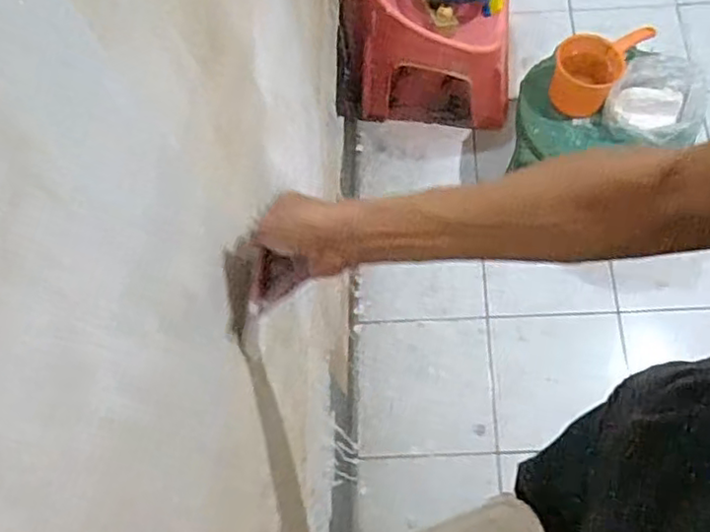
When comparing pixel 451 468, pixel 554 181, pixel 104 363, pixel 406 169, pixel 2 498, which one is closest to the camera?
pixel 2 498

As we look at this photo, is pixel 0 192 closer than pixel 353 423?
Yes

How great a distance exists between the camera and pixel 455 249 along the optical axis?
48.6 cm

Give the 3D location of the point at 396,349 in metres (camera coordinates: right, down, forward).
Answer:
(0.098, 0.181, 1.405)

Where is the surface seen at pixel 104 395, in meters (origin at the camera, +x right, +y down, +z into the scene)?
(-0.130, 0.068, 0.359)

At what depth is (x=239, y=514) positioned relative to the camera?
59.4 cm

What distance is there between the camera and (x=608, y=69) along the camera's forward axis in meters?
1.245

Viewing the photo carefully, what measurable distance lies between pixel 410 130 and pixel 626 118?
52.3 cm

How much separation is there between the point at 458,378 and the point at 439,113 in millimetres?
640

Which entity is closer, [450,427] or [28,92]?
[28,92]

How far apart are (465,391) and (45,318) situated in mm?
1154

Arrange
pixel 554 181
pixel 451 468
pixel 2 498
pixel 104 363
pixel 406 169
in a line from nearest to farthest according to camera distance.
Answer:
pixel 2 498
pixel 104 363
pixel 554 181
pixel 451 468
pixel 406 169

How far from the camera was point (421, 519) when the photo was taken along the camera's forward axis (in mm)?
1271

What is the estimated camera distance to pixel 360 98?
5.024 ft

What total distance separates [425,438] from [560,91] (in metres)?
0.766

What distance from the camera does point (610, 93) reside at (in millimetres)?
1260

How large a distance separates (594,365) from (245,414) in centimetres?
97.7

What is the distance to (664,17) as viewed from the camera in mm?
1615

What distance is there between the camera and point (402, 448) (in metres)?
1.322

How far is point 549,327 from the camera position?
1.390 metres

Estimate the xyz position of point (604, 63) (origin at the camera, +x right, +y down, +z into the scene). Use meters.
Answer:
(0.505, -0.406, 1.237)

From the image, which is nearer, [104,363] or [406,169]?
[104,363]

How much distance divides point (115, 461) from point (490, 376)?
110.3 centimetres
